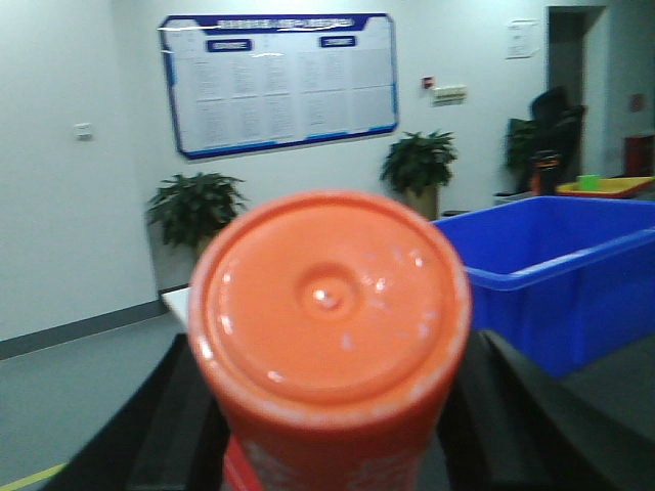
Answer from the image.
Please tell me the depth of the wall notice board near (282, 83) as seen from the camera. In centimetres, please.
435.8 centimetres
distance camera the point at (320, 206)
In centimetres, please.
10.5 centimetres
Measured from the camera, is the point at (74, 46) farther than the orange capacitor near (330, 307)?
Yes
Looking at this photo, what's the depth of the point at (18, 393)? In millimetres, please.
2801 millimetres
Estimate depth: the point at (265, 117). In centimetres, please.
436.3 centimetres
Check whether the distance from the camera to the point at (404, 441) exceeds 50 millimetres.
Yes
